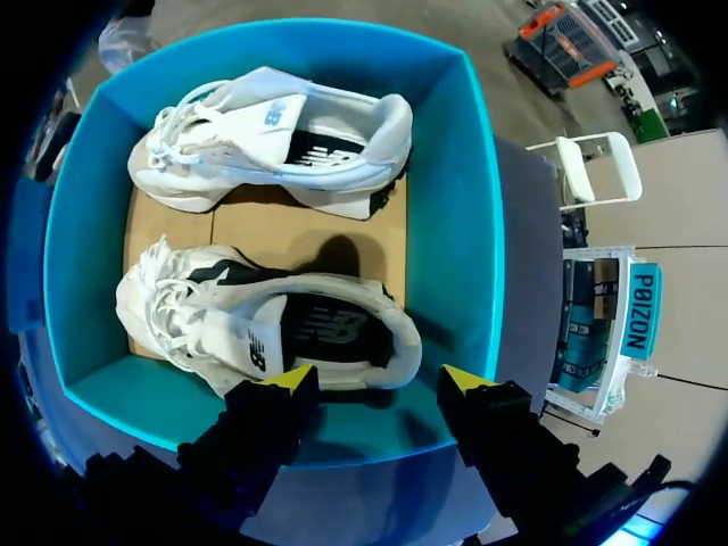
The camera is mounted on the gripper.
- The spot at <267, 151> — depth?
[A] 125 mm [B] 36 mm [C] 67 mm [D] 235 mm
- [A] 125 mm
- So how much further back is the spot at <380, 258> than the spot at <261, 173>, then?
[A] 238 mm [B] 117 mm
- [B] 117 mm
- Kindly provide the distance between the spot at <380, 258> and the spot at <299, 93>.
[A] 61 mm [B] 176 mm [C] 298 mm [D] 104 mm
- [B] 176 mm
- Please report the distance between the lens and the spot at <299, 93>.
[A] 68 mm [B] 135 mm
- [B] 135 mm
